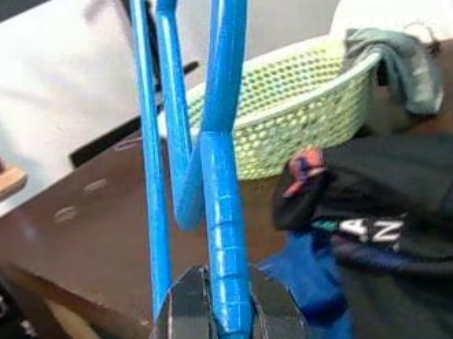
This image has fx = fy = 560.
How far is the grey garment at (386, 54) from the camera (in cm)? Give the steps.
True span ≈ 12.7 cm
Edge pixels: (353, 30), (442, 97)
Span in the image = √((442 − 353)² + (97 − 30)²) = 111 px
Distance = focal length × true span / span in the image = 560 × 12.7 / 111 = 64.1 cm
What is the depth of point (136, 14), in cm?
23.0
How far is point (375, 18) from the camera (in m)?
1.085
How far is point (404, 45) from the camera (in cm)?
61.1
